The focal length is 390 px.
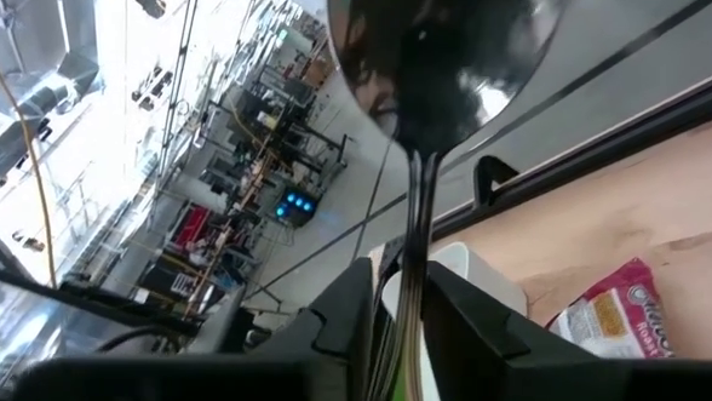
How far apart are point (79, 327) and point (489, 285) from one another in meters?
0.769

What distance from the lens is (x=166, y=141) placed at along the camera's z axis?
163.26 inches

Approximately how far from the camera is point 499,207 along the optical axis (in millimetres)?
461

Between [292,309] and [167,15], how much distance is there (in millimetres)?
3056

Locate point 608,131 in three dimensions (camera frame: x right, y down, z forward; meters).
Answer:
(0.234, -0.064, 0.361)

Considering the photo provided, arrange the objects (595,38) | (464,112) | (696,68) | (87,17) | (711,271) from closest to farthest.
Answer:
1. (464,112)
2. (711,271)
3. (696,68)
4. (595,38)
5. (87,17)

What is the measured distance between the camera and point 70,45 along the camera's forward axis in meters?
3.411

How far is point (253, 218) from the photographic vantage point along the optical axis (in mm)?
4667

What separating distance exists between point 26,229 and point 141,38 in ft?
6.535

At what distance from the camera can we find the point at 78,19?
3363 millimetres

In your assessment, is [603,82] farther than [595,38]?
No

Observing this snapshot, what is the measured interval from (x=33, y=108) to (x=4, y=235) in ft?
3.414

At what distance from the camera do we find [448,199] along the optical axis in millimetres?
2381

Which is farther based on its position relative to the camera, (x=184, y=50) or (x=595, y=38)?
(x=184, y=50)

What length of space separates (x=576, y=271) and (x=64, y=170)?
4.463 metres

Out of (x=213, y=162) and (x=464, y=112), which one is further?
(x=213, y=162)

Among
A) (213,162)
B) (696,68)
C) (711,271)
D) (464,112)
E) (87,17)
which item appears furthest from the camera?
(213,162)

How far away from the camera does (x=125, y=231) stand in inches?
163.95

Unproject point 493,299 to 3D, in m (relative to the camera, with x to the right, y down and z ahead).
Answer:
(0.027, 0.020, 0.078)

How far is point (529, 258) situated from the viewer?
1.277ft

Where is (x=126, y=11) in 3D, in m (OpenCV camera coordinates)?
(-2.131, -1.754, 3.693)

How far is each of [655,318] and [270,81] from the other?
4519 millimetres

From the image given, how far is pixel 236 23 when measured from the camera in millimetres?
4094
